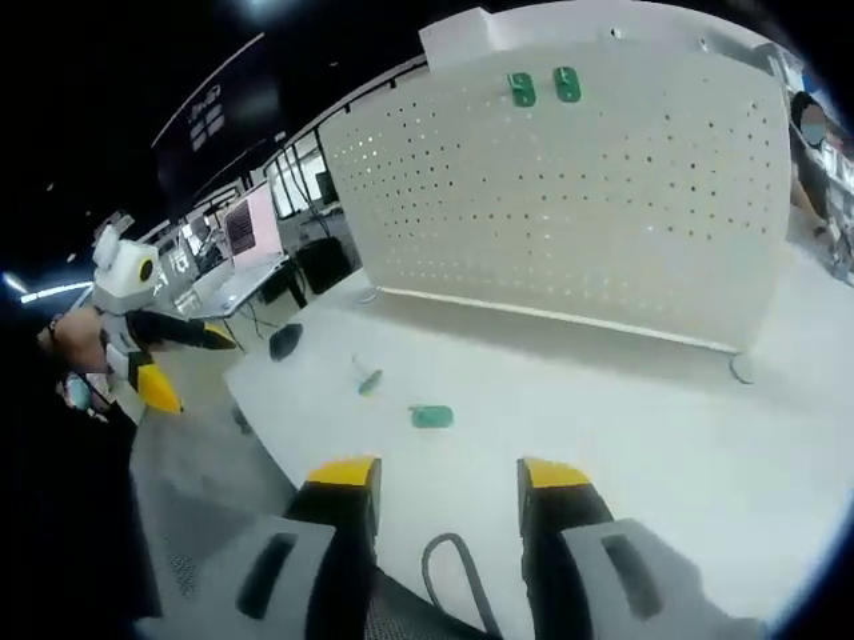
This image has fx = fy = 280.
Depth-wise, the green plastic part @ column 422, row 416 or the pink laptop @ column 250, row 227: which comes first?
the green plastic part
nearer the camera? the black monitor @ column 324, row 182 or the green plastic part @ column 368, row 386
the green plastic part
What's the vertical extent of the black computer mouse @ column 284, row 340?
0.025 meters
